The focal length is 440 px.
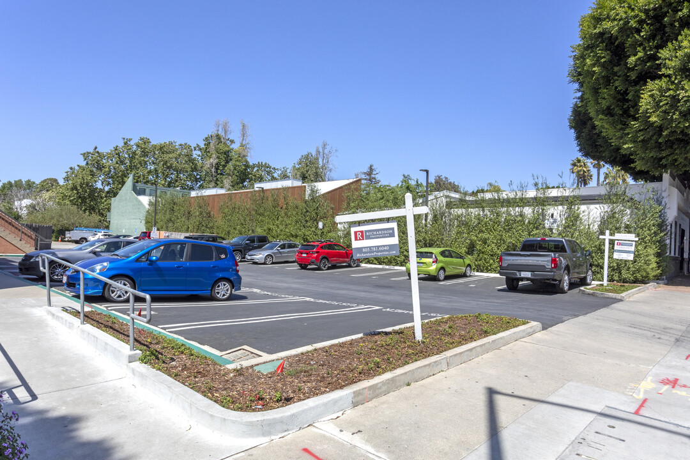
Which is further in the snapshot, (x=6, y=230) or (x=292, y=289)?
(x=6, y=230)

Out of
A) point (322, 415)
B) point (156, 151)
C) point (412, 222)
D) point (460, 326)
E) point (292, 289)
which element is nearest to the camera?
point (322, 415)

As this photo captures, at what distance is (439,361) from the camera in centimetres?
609

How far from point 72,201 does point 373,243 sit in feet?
244

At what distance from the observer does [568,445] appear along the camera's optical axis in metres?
4.09

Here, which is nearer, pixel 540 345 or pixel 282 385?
pixel 282 385

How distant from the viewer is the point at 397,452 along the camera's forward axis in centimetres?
383

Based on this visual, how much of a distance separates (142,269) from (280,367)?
657cm

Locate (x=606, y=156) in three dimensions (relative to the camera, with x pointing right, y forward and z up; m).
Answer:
(15.04, 25.25, 4.21)

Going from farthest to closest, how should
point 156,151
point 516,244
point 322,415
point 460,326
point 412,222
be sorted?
1. point 156,151
2. point 516,244
3. point 460,326
4. point 412,222
5. point 322,415

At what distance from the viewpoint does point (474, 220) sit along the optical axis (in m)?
25.4

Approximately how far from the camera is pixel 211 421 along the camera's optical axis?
13.5ft

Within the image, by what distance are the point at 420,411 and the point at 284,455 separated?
1.69 metres

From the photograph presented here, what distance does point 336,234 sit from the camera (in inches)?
1310

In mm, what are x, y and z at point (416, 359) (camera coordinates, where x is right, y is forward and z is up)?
(997, 6090, -1794)

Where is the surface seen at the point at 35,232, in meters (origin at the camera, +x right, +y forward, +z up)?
(-18.94, 26.88, -0.18)

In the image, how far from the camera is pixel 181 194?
56188mm

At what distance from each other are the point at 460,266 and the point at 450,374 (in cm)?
1719

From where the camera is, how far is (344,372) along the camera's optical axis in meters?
5.35

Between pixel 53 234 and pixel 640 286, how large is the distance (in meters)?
66.6

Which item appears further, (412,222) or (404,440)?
(412,222)

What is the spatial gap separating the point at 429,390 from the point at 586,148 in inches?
1041

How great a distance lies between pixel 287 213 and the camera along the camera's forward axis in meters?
36.8
